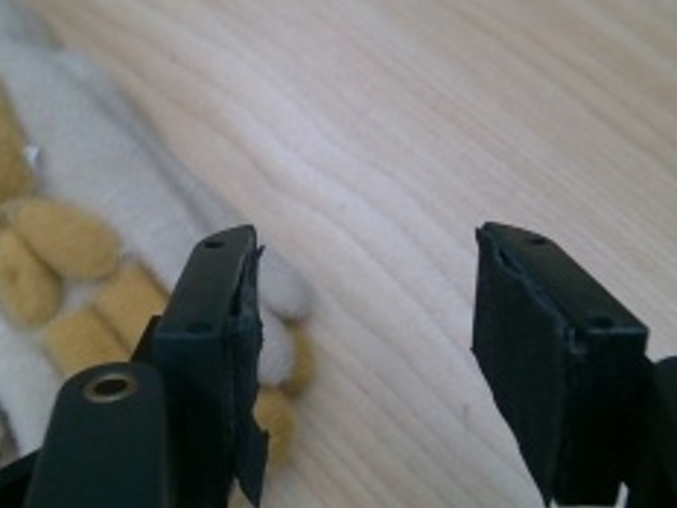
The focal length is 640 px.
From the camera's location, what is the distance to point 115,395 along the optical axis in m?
0.07

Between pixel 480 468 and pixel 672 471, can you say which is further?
pixel 480 468

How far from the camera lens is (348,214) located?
213 mm

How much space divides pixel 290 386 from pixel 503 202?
9.5cm

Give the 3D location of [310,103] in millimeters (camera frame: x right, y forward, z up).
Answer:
(-10, 231, 55)

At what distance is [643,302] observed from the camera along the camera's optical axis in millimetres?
205

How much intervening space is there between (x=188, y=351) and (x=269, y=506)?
11.7cm

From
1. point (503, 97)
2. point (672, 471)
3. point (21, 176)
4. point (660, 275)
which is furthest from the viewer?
point (503, 97)

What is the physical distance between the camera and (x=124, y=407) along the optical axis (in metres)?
0.07

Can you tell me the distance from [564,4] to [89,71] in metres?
0.19

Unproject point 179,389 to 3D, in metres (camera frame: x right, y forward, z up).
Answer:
(-0.018, 0.073, -0.016)

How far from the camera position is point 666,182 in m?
0.22

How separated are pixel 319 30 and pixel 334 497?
0.17 meters

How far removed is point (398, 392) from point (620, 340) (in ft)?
0.40

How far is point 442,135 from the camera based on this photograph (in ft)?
0.75

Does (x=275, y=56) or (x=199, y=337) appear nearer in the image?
(x=199, y=337)

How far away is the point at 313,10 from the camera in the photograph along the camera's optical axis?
0.821ft

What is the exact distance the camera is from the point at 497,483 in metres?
0.18

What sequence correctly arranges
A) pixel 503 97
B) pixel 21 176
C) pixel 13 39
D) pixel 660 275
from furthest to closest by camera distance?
pixel 503 97
pixel 660 275
pixel 13 39
pixel 21 176

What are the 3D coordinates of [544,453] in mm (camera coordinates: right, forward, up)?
(25, 80, -25)

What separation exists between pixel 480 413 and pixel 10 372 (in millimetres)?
129

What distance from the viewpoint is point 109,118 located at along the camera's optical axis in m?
0.18

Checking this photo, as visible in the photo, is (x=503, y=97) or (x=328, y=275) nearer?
(x=328, y=275)
